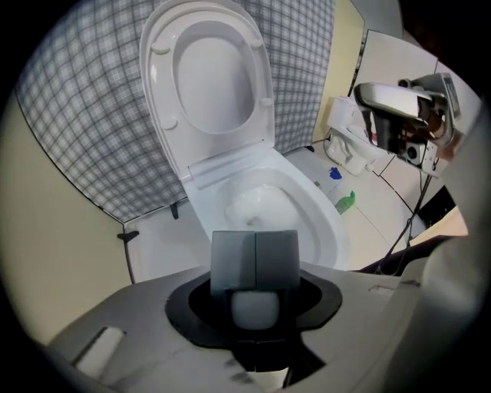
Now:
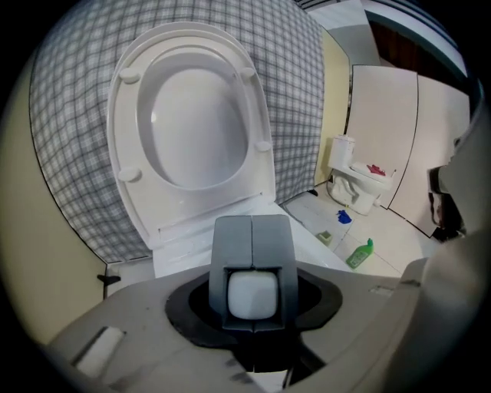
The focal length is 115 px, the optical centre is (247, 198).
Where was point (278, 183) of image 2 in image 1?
[278, 135]
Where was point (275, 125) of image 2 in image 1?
[277, 81]
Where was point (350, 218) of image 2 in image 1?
[341, 175]
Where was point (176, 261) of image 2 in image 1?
[204, 187]
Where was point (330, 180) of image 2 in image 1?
[327, 139]
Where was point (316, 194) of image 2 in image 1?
[313, 150]
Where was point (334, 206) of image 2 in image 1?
[328, 163]
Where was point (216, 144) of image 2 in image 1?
[228, 100]
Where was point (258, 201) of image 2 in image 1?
[261, 146]
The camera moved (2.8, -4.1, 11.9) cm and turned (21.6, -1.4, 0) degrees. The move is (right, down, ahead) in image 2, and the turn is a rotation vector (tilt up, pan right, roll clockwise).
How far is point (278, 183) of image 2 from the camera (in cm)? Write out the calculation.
Same point in image 1: (278, 135)
Lens distortion: too large to triangulate
Depth by eye ≈ 82.7 cm
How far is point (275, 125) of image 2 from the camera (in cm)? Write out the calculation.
Same point in image 1: (277, 81)
Lens distortion: too large to triangulate
Depth by eye ≈ 58.5 cm
